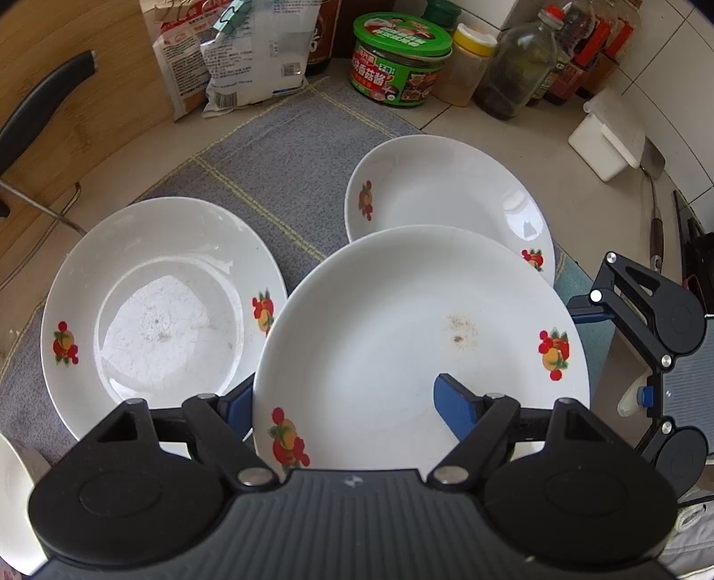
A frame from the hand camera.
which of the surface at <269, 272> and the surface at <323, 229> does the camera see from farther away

surface at <323, 229>

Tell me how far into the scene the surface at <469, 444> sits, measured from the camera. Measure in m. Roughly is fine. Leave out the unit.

0.07

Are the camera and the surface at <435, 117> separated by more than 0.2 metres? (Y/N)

Y

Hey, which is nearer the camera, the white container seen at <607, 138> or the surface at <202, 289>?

surface at <202, 289>

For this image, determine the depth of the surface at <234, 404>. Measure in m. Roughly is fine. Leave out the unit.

0.11

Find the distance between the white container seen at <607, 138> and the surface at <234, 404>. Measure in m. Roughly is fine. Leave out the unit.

0.50

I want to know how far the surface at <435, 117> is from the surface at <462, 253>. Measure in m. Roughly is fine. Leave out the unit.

0.25

